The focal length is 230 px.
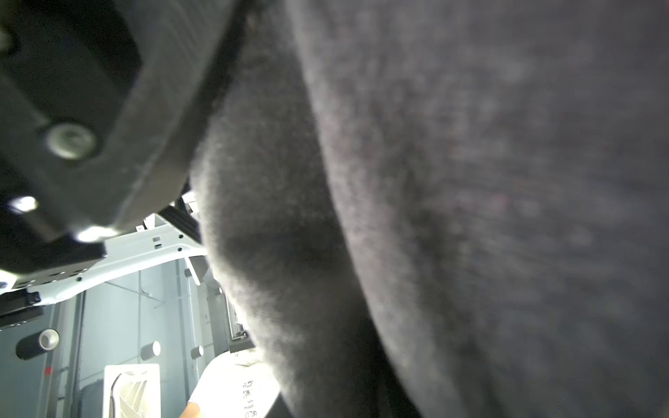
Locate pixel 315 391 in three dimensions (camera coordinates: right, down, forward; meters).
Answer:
(-0.005, 0.047, 0.063)

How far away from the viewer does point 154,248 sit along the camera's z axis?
31.9 cm

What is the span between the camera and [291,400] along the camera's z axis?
0.205 feet

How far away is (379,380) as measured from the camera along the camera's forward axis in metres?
0.068

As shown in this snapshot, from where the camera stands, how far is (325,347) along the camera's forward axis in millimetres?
65

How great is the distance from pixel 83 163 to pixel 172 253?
33.6 centimetres

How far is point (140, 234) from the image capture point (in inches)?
12.47

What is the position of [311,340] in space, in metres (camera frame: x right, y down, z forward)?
(-0.007, 0.034, 0.065)

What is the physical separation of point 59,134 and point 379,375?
0.096 metres

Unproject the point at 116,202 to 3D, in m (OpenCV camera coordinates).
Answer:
(-0.051, -0.001, 0.055)

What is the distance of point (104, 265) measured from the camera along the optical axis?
29.3cm

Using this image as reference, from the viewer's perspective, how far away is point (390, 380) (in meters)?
0.069

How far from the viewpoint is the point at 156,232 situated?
1.070 ft

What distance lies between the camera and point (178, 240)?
0.335 m

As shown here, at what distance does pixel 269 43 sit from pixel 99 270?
1.253 feet
